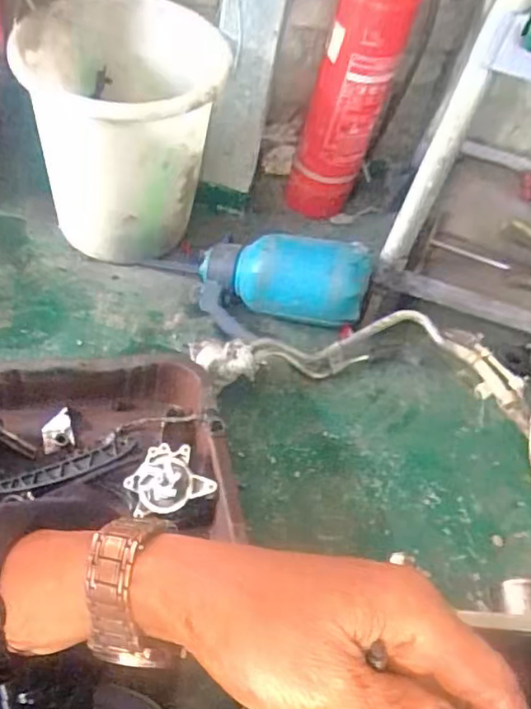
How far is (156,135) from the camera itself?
950mm

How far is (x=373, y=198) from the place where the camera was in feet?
4.390

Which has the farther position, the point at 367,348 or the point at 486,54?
the point at 367,348

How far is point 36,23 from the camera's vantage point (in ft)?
3.288

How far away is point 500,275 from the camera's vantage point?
1.117 meters

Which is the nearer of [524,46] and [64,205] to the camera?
[524,46]

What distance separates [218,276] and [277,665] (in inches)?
38.43

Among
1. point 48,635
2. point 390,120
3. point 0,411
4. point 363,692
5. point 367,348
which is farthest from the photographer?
point 390,120

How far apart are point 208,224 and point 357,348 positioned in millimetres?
437

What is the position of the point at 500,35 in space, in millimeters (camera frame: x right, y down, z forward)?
(262, -349, 865)

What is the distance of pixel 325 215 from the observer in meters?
1.369

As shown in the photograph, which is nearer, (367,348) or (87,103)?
(87,103)

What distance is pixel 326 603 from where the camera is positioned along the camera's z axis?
179 mm

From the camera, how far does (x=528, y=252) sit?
116.5 cm

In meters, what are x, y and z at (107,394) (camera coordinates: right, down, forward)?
(-0.250, 0.067, 0.909)

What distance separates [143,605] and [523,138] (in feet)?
4.545

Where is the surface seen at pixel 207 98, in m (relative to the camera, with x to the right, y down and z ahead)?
(-0.096, -0.343, 0.955)

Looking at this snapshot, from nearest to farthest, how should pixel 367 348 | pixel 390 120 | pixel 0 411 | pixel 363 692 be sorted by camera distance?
pixel 363 692, pixel 0 411, pixel 367 348, pixel 390 120

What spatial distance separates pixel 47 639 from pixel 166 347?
825 mm

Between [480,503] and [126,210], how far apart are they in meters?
0.747

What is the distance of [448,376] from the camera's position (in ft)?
3.618

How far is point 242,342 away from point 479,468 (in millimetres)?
426

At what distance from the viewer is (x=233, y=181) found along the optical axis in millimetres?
1275
